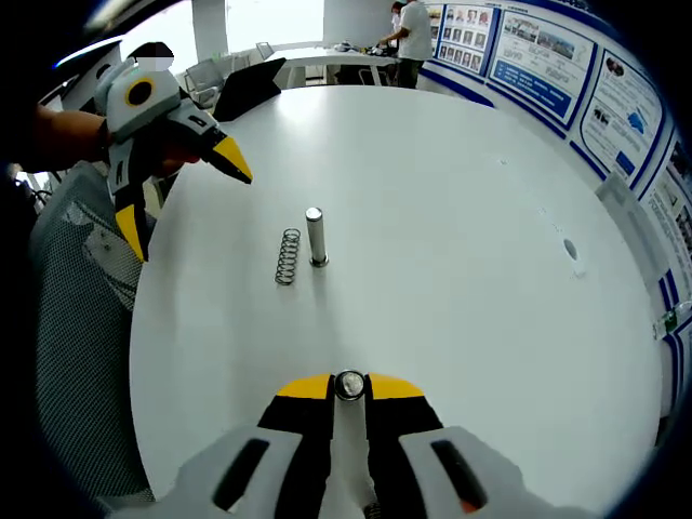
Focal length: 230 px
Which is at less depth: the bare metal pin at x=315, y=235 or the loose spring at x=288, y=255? the bare metal pin
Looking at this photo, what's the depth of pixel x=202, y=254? 19.8 centimeters
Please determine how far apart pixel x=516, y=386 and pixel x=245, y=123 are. 59.2 centimeters
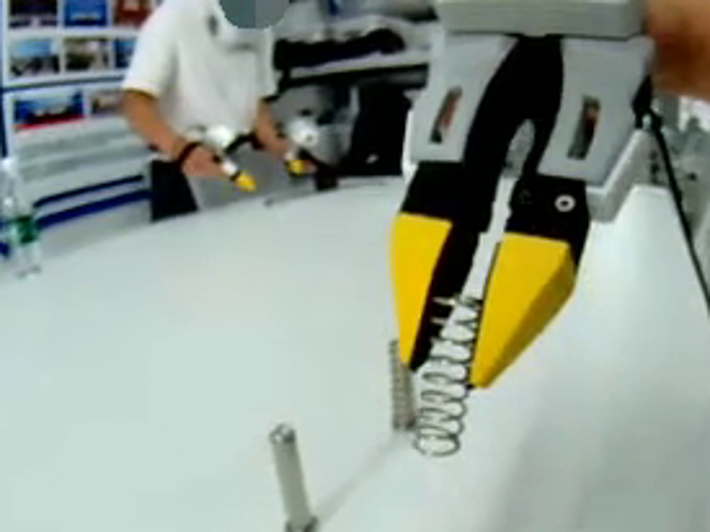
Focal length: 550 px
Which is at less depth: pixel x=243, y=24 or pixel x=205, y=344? pixel x=205, y=344
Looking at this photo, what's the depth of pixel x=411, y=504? 25.5 centimeters
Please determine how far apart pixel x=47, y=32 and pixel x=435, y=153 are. 249.0 centimeters
